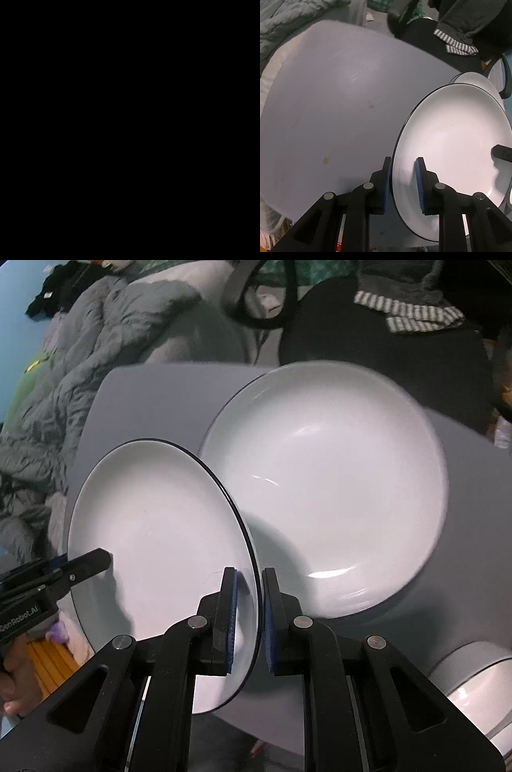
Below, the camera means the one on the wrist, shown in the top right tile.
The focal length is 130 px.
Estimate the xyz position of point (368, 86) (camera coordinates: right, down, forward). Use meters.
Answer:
(-0.027, -0.059, 0.192)

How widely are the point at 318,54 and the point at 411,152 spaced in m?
0.211

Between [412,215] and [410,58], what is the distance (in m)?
0.229

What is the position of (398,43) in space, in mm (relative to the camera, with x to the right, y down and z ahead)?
(18, -148, 205)

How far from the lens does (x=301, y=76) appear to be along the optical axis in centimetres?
17.3

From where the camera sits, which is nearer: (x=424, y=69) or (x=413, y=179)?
(x=413, y=179)

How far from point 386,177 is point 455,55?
62.7 centimetres

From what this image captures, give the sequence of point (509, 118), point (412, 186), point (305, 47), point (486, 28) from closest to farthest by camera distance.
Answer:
1. point (412, 186)
2. point (305, 47)
3. point (509, 118)
4. point (486, 28)

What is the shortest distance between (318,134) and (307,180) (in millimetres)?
75

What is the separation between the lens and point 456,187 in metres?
0.125

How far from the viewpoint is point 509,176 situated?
0.362 feet

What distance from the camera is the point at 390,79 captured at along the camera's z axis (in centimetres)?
19.8

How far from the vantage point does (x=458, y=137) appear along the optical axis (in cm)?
13.1

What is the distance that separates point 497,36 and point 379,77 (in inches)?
26.63

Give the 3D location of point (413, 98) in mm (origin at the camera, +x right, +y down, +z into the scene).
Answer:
(43, -43, 203)

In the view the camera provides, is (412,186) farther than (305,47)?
No

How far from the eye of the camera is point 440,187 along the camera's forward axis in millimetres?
73

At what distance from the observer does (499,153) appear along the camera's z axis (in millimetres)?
119

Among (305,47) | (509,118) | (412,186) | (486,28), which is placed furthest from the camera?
(486,28)

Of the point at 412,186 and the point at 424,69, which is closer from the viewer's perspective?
the point at 412,186

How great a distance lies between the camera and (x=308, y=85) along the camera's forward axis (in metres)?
0.176

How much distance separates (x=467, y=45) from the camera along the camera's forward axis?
473 millimetres

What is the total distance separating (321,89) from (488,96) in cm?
22.6
